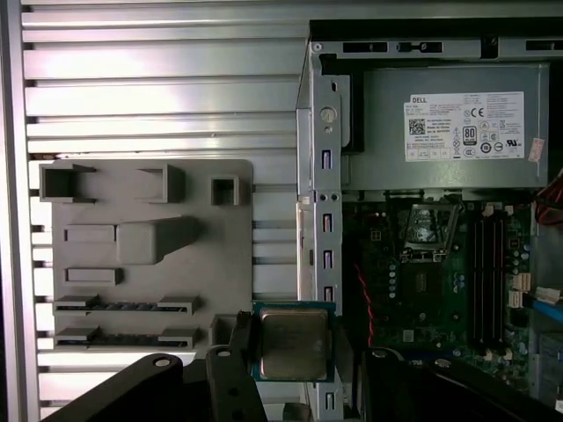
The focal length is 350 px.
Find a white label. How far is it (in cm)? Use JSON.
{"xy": [449, 127], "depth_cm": 22.2}
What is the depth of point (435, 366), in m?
0.105
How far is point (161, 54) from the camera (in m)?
0.376
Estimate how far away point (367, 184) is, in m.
0.224
